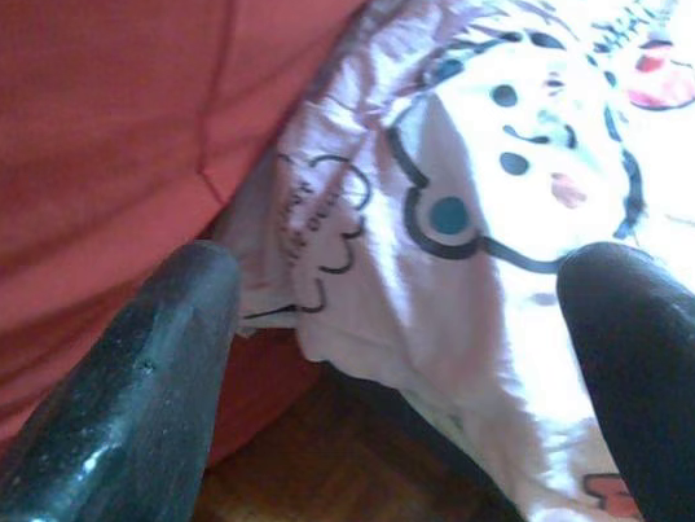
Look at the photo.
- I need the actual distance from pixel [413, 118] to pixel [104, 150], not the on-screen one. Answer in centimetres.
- 18.7 centimeters
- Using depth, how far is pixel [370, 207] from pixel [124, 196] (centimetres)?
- 14.6 centimeters
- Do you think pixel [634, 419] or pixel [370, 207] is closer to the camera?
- Pixel [634, 419]
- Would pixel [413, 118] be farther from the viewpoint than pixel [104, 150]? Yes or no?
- Yes
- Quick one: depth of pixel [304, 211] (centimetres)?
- 37.2 centimeters
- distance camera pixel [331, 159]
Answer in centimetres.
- 38.1 centimeters
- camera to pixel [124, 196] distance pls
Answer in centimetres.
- 28.0 centimeters
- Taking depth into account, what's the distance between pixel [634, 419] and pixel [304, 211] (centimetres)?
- 31.0 centimeters
